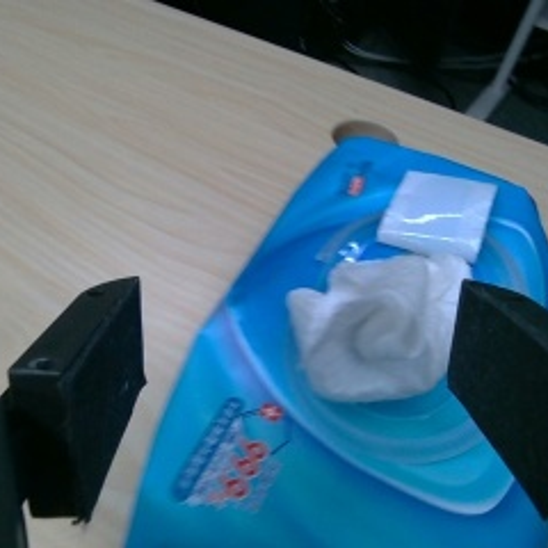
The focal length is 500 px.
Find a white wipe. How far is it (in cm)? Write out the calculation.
Pixel: (371, 325)
Endpoints: (376, 262), (391, 398)
Size in the image = sqrt((391 - 376)^2 + (398 - 262)^2) = 137 px
True size ≈ 4.6 cm
Distance = focal length * true size / size in the image = 500 * 4.6 / 137 = 16.8 cm
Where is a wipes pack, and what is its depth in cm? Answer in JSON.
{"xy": [286, 466], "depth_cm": 14.9}
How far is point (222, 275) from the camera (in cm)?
27.0
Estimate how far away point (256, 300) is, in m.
0.193
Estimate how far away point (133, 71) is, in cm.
40.8
